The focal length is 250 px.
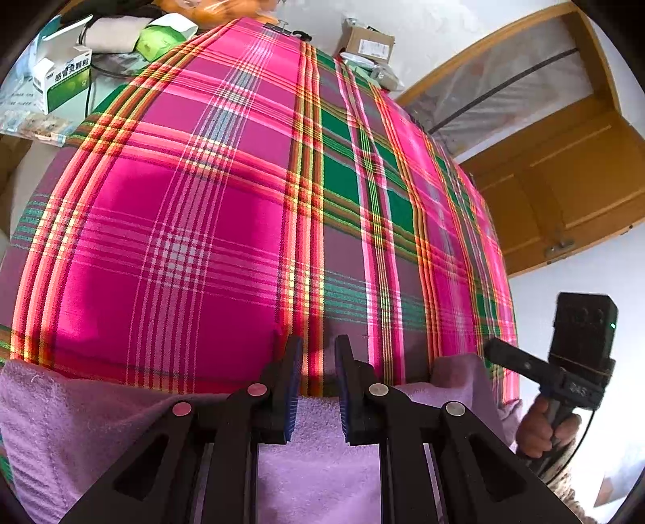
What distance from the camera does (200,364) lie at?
9.8 cm

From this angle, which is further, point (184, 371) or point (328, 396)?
point (328, 396)

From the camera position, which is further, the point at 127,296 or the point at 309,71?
the point at 309,71

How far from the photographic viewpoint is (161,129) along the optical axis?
0.111 meters

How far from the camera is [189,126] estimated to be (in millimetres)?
124

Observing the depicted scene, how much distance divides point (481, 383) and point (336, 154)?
0.774ft

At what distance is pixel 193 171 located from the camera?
12.0 cm

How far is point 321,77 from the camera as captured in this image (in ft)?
0.809

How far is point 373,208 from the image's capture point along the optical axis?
20.7 cm

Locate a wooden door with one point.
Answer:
[564, 181]

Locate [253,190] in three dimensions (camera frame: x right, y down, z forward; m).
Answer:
(-0.041, -0.052, 0.141)

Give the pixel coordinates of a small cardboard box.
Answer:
[369,42]

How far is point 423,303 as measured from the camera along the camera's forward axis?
0.212 metres

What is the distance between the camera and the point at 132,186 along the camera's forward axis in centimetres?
9.6

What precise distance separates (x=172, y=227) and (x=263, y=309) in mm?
64

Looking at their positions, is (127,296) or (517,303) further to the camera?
(517,303)

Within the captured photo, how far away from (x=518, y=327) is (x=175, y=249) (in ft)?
5.118

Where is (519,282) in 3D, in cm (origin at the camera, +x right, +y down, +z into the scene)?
(118.1, 3.2, 113.5)

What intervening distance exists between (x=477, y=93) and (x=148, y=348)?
188.6cm

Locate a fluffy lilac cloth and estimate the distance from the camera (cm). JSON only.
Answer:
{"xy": [318, 451], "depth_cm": 9.7}
